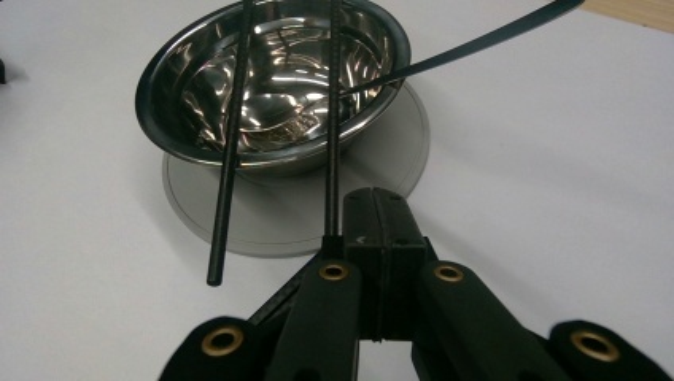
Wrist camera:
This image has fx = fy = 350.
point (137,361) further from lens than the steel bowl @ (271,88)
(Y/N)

N.

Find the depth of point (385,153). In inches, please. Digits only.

7.5

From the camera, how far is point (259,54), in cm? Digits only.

21.7

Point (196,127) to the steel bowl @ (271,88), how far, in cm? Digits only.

5.5

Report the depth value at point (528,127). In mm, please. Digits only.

197

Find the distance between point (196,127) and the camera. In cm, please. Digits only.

18.9

